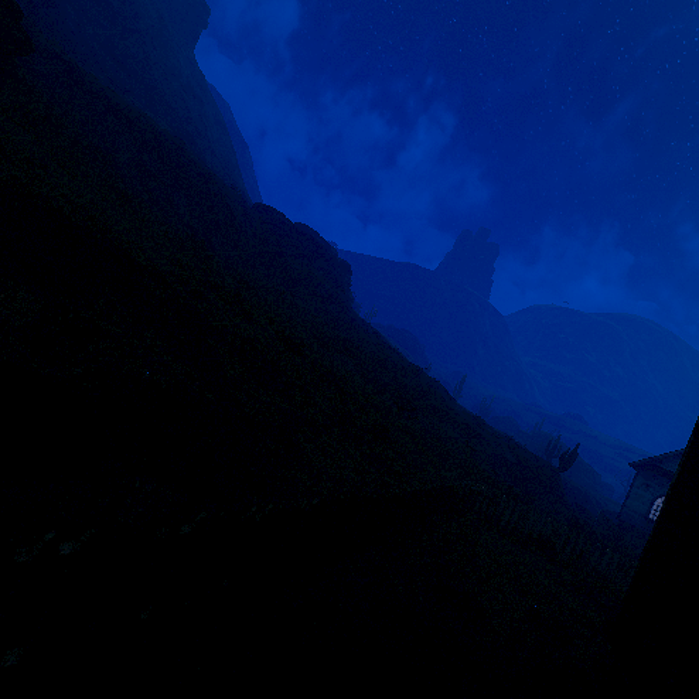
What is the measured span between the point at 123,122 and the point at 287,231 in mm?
19394

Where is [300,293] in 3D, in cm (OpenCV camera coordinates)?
(-379, -438, 3389)

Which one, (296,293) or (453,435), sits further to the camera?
(296,293)

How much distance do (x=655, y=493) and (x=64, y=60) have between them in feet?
158

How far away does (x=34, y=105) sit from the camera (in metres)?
14.1

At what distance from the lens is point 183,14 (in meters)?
57.5

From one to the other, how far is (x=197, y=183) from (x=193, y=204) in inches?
150

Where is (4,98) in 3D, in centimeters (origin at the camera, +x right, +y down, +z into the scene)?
(-981, -717, 1171)

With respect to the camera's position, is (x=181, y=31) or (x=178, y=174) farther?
(x=181, y=31)

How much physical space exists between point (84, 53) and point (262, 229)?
19460 millimetres

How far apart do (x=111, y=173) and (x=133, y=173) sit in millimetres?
3052

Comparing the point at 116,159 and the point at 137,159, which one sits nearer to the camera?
the point at 116,159

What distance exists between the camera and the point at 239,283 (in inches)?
838

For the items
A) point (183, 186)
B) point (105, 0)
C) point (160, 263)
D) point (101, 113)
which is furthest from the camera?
point (105, 0)

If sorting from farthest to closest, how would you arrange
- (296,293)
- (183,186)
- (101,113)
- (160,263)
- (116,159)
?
(296,293) > (183,186) > (101,113) > (116,159) > (160,263)

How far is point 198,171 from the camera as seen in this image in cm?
3145

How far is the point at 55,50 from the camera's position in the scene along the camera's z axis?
23470 mm

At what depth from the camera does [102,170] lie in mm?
18496

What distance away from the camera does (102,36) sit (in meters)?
37.6

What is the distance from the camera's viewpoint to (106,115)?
23.7 metres

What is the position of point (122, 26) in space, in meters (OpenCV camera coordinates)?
(-22.28, -31.79, 40.64)

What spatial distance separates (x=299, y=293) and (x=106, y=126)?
16.4m

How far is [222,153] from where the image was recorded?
187 ft
